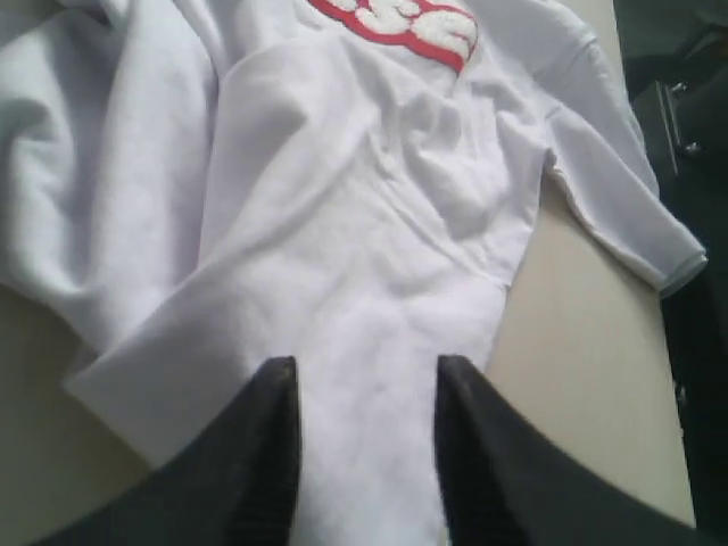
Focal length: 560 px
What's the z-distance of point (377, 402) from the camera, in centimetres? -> 18.8 centimetres.
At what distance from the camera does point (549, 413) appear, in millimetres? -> 235 millimetres.
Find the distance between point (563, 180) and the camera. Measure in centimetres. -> 31.0 centimetres.
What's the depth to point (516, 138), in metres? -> 0.307 metres.
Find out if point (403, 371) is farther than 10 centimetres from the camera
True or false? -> True.
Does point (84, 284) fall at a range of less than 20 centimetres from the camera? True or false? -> True.
